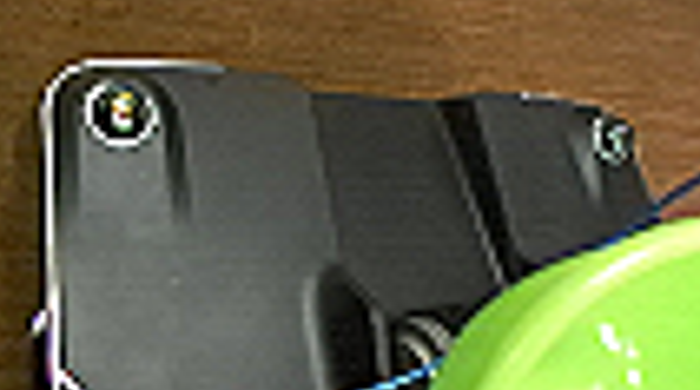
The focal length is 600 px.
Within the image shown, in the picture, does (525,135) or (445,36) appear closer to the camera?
(525,135)

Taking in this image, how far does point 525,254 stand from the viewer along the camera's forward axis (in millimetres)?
609

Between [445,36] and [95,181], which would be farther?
[445,36]

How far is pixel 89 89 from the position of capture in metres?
0.47

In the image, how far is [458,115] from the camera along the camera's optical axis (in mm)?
684

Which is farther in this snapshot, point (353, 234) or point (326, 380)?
point (353, 234)

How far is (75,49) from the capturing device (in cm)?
71.8

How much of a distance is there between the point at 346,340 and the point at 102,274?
0.19m

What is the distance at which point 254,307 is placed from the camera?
45.7cm

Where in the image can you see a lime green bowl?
[683, 373]

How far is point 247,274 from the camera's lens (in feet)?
1.53

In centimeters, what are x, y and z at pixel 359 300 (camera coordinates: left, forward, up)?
(-0.7, 46.0, -8.2)

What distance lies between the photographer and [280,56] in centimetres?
80.8

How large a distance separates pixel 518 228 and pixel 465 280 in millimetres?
80

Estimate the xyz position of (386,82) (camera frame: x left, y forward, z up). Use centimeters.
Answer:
(-4.7, 81.2, 14.8)

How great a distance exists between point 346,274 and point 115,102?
0.756 feet

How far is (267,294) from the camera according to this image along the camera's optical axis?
1.528 ft

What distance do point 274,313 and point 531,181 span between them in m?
0.34
